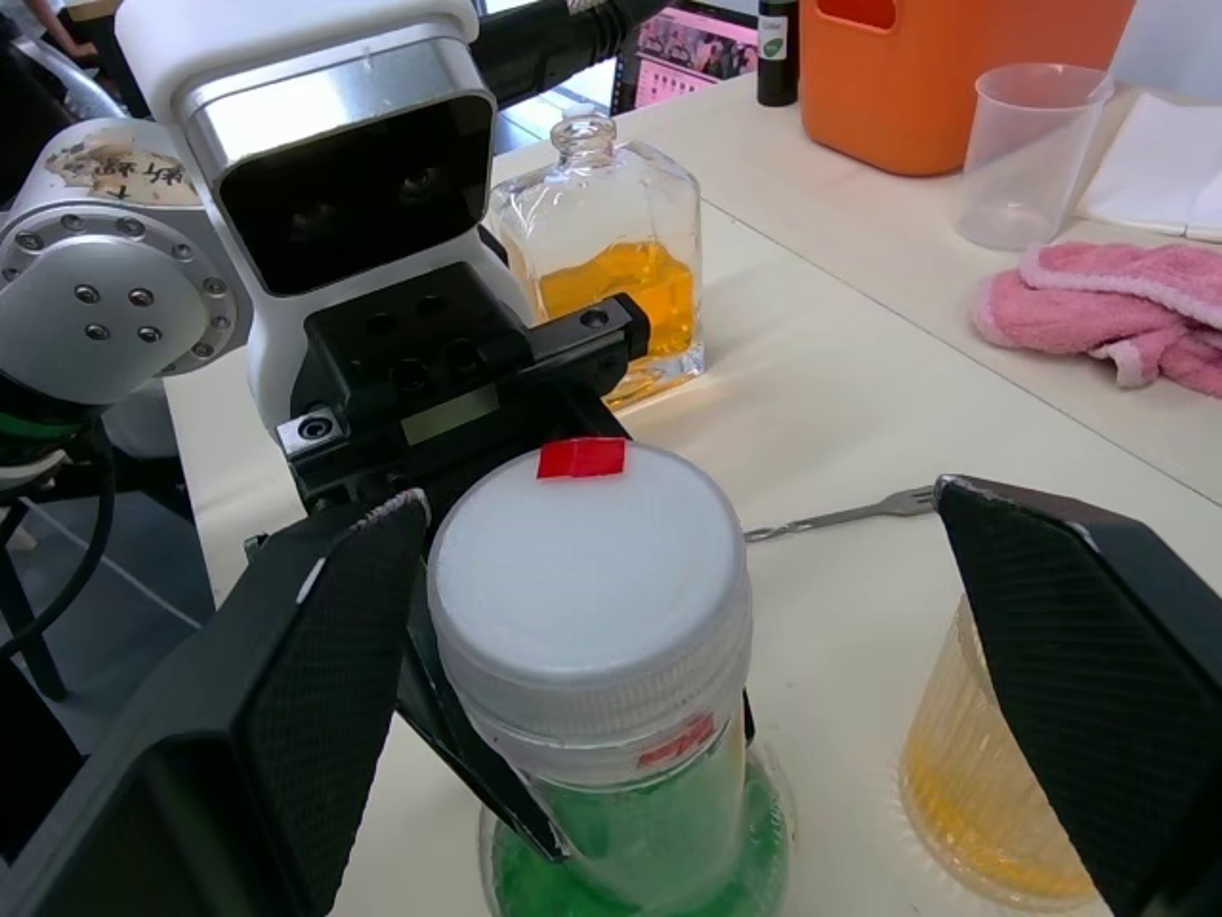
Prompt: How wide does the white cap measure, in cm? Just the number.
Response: 3.6

